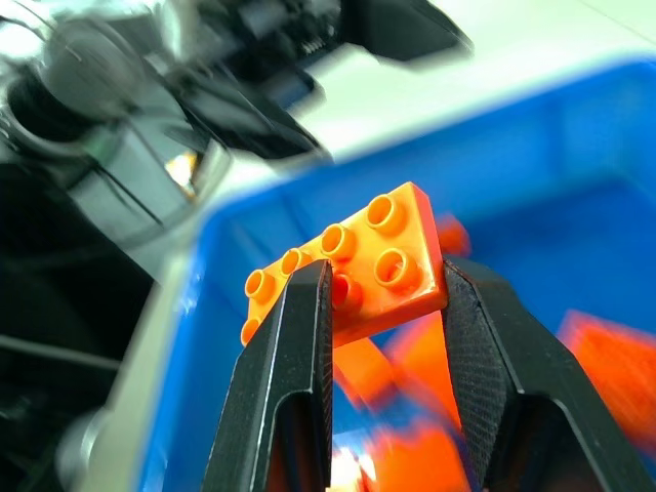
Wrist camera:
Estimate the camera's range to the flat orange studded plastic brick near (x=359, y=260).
0.10 m
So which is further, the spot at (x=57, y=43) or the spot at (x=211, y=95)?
The spot at (x=57, y=43)
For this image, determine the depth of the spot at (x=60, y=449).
0.32 m
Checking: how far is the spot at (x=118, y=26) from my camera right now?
0.22 m
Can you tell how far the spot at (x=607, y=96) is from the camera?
0.19 m
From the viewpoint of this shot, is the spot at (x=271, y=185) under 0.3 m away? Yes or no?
Yes
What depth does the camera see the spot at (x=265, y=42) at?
0.17 m
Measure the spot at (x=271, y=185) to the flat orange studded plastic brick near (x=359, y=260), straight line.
0.12 m
